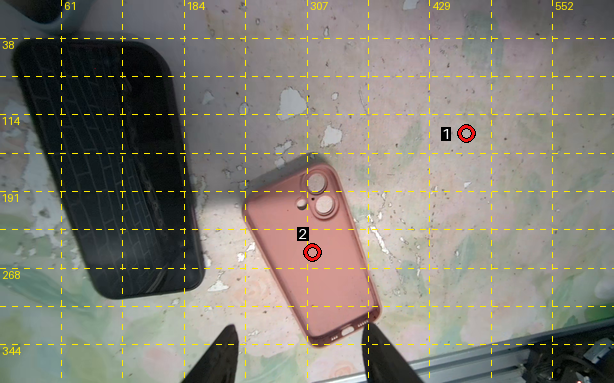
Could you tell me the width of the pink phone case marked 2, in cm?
7.8 cm

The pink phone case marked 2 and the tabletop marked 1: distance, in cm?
15.4 cm

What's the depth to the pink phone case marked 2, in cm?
17.9 cm

